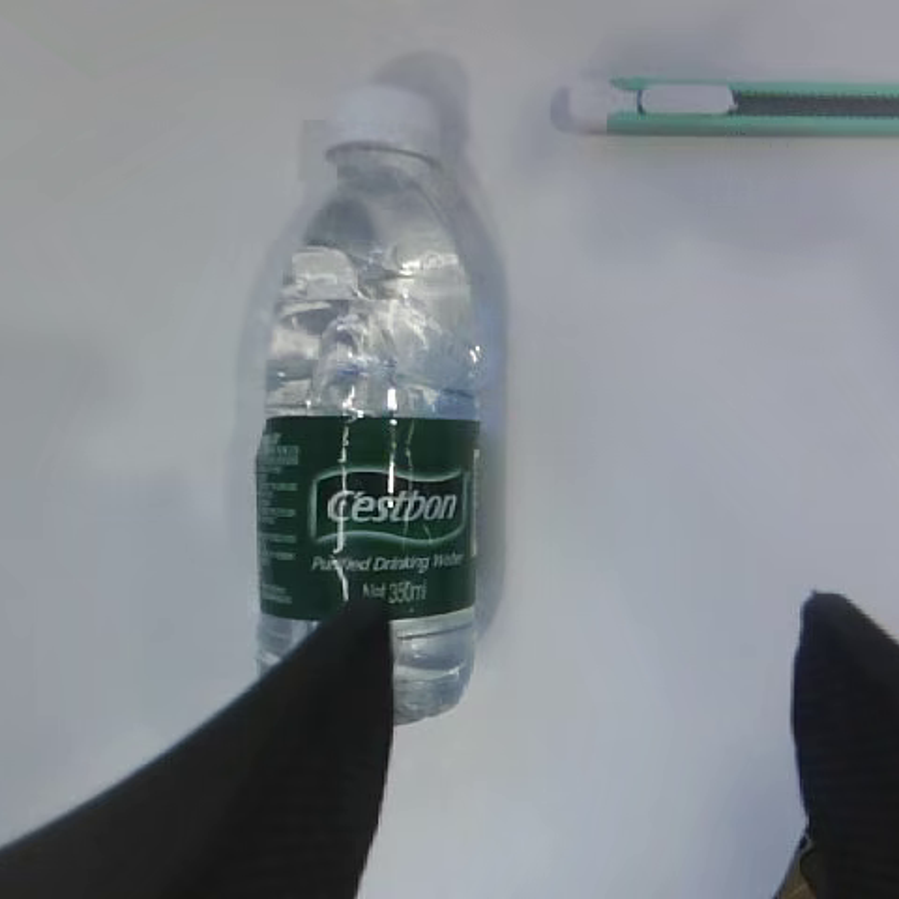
Query: Am I, at my fingertips, closer than 30 cm to the bottle near <375, 369>? (Y/N)
Result: Y
